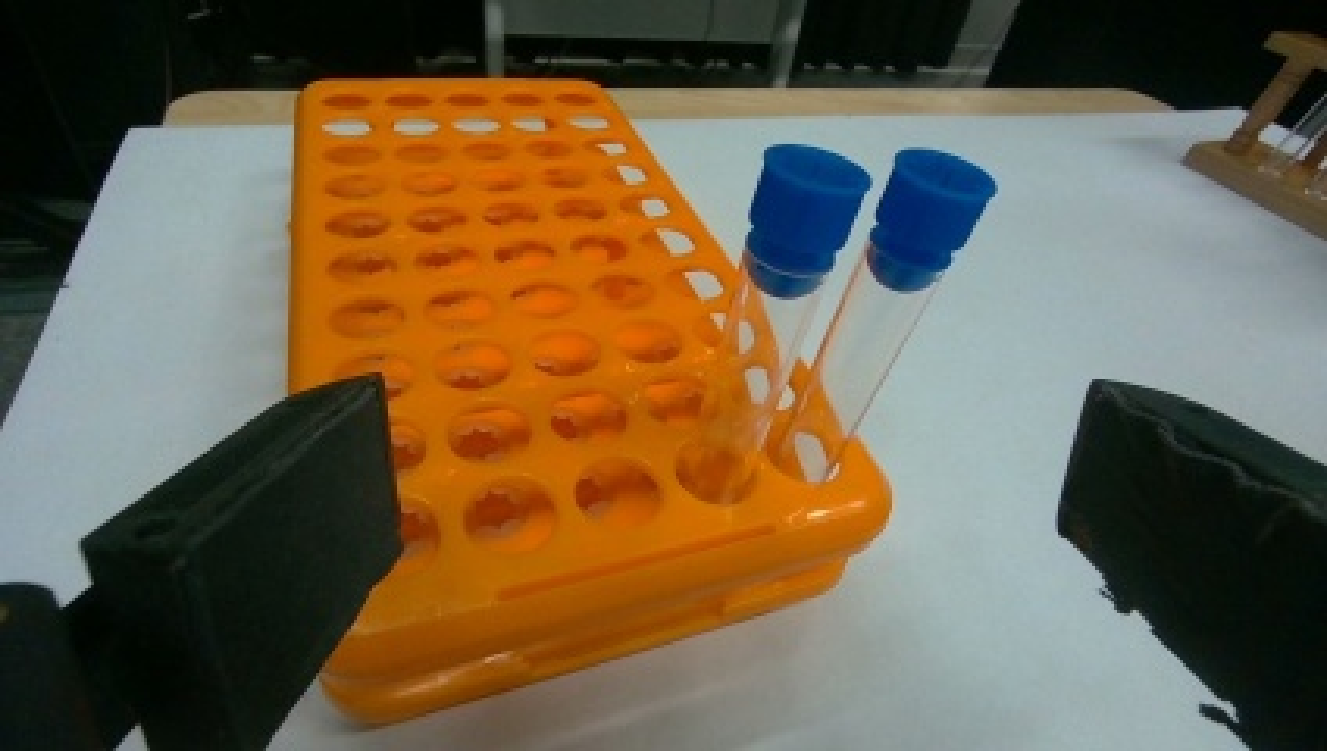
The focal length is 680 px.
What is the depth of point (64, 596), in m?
0.160
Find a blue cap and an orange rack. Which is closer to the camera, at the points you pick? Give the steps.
Blue cap: pixel (937, 189), depth ≈ 10.4 cm
Orange rack: pixel (514, 273), depth ≈ 19.5 cm
Comparison: 10.4 < 19.5
Closer: blue cap
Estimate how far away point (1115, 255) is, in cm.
35.6
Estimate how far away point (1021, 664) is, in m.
0.179
